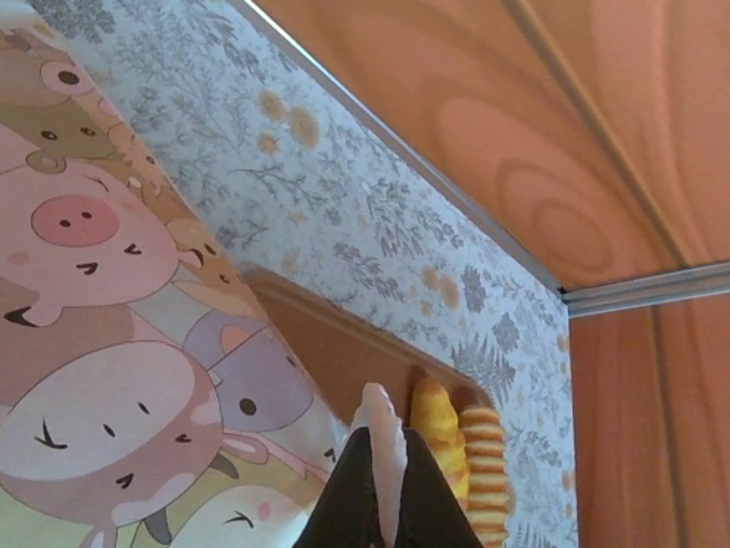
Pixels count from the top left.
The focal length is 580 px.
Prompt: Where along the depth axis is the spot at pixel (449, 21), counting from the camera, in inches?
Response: 21.3 inches.

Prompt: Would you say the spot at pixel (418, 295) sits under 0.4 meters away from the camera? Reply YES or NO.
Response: NO.

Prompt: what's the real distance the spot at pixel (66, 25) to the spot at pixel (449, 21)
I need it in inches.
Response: 13.1 inches.

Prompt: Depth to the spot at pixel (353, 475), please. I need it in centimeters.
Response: 7.5 centimeters.

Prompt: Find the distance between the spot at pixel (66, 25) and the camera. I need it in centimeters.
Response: 36.9 centimeters.

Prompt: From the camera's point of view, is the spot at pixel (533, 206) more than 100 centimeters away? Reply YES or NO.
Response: NO.

